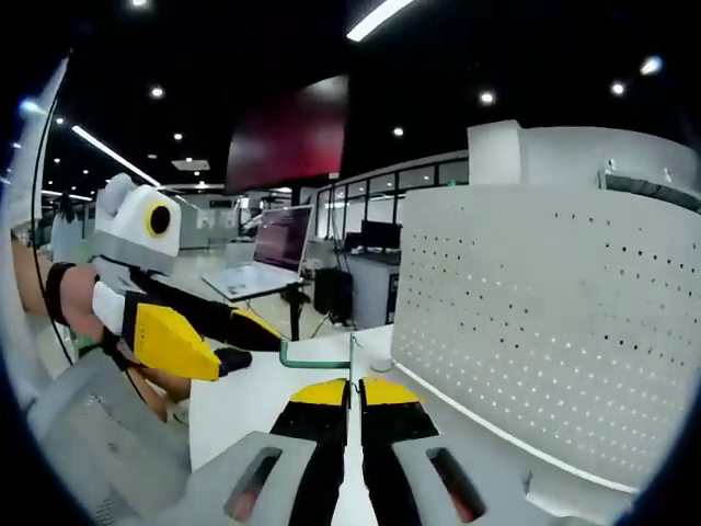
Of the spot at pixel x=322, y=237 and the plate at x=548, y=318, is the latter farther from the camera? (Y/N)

N

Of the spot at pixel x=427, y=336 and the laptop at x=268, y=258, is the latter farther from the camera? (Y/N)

Y

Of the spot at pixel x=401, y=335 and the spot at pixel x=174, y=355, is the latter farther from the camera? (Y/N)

N

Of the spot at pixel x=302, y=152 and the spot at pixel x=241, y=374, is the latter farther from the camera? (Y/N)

N

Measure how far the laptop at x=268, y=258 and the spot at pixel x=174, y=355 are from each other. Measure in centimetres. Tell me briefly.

Straight line: 80.9 cm.

